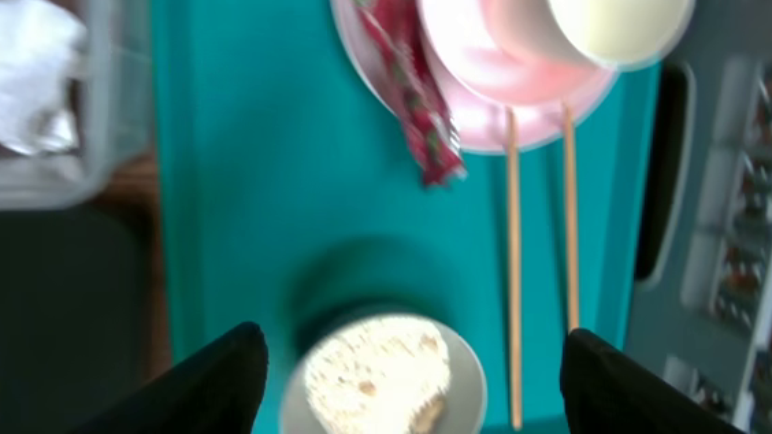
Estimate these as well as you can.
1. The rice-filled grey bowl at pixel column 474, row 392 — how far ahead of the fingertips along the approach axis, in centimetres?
About 12.2 cm
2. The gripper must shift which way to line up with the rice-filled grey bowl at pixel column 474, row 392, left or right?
Right
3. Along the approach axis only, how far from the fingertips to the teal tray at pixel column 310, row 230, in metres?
About 0.164 m
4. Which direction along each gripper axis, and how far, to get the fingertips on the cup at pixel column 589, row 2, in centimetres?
Right by 7.5 cm, up by 6.1 cm, forward by 13.6 cm
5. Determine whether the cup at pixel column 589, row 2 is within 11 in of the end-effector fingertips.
Yes
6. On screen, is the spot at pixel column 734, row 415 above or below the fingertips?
Below
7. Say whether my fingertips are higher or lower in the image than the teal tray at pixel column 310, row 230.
Lower
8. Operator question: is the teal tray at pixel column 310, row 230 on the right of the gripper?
No
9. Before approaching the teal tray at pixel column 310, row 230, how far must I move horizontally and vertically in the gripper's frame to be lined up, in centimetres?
Left by 6.5 cm, down by 7.1 cm
